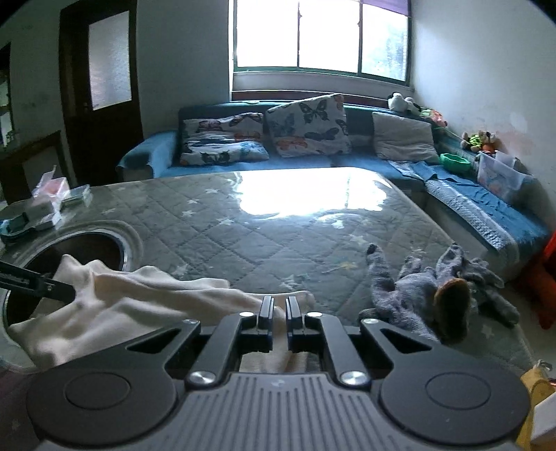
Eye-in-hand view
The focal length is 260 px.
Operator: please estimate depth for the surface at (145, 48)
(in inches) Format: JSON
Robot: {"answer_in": 56.8}
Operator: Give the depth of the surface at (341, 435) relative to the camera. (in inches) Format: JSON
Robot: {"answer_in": 1.4}
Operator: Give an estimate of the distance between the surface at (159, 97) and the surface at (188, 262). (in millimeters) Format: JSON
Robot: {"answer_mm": 2065}
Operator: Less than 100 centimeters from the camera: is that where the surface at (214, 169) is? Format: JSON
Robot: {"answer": false}
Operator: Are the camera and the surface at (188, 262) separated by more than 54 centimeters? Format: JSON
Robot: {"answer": false}
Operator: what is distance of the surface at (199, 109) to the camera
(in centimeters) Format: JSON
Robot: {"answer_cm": 175.7}
